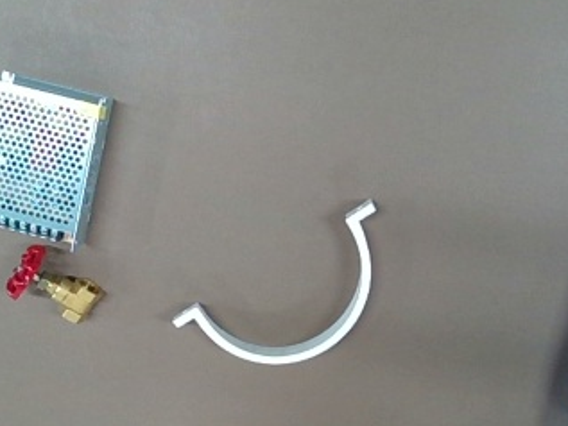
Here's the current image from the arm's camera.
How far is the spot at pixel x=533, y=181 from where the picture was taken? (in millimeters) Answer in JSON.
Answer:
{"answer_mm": 595}
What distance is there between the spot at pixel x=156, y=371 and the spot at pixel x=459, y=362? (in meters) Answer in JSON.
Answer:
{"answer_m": 0.27}
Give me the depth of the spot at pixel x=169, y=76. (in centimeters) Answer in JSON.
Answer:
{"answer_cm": 59}
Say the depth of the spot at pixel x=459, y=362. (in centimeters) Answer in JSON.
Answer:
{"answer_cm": 62}
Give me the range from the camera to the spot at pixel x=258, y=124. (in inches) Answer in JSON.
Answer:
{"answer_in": 23}
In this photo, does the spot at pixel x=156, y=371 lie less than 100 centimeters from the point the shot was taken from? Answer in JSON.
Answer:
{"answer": true}
